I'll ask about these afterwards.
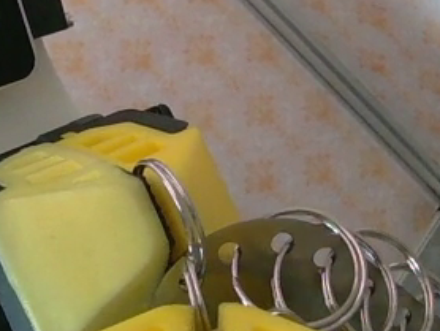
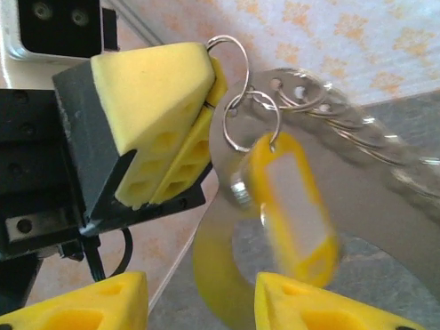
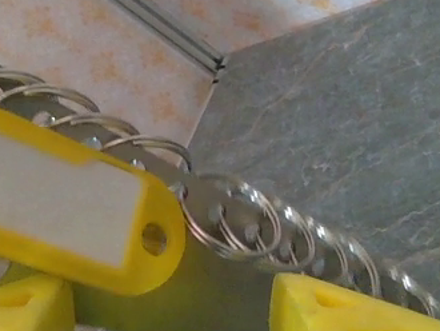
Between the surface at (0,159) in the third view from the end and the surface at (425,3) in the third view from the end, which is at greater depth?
The surface at (425,3) in the third view from the end
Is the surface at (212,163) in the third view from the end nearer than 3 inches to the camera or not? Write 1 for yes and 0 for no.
0
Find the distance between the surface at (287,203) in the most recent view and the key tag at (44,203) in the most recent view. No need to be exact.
20 inches
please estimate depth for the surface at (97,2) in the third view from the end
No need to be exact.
32 inches
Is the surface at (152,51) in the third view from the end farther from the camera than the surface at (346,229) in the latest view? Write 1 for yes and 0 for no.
1
